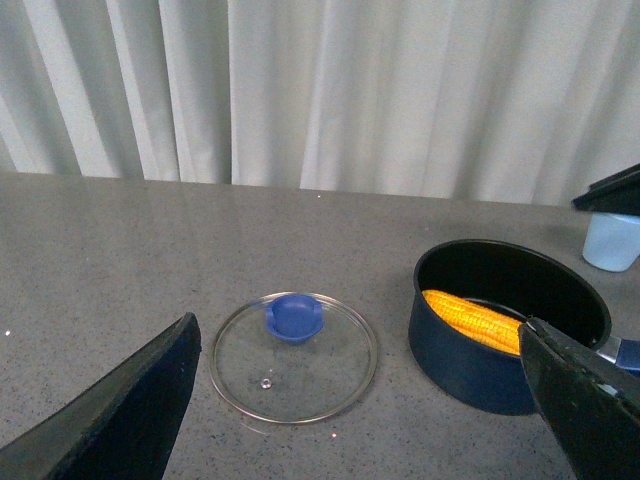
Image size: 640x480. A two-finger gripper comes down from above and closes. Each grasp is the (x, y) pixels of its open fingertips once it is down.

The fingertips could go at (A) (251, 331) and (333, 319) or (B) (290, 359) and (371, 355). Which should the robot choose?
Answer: A

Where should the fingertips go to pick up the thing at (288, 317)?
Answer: [[256, 338], [332, 335]]

